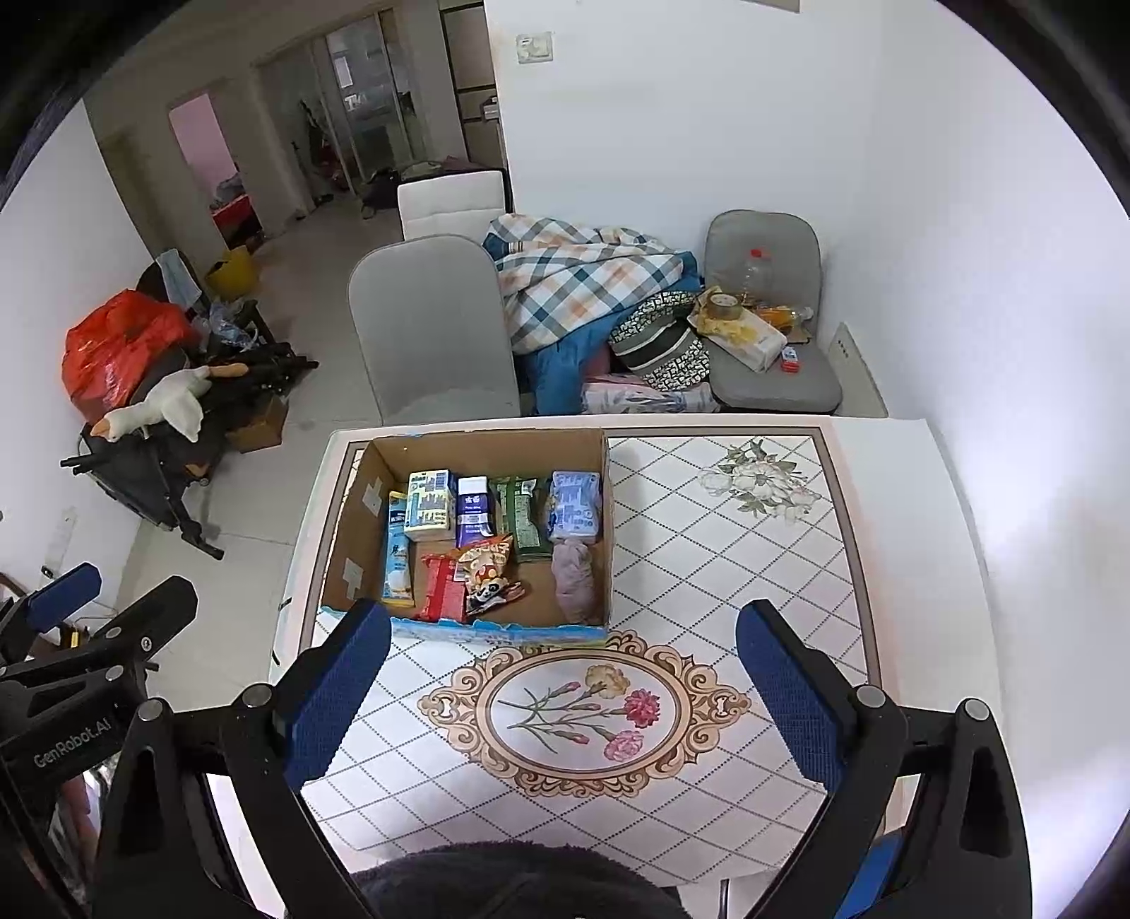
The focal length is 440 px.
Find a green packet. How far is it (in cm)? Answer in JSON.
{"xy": [515, 495], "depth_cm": 54.8}
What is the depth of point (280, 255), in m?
2.836
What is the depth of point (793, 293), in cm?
107.9
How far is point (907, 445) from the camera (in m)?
0.601
